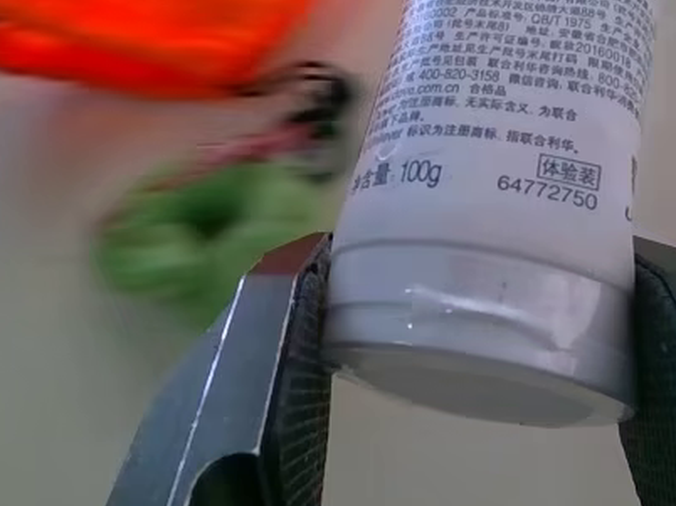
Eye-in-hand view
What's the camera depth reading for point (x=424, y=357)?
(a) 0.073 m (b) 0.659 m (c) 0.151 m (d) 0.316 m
(a) 0.073 m
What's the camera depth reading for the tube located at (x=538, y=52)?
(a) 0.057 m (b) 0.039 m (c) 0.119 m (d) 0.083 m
(d) 0.083 m
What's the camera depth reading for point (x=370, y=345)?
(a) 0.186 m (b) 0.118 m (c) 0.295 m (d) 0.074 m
(d) 0.074 m
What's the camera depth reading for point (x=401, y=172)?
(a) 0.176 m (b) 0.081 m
(b) 0.081 m
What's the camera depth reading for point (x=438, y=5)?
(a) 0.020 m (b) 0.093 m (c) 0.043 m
(b) 0.093 m
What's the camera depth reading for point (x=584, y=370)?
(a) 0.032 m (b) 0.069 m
(b) 0.069 m
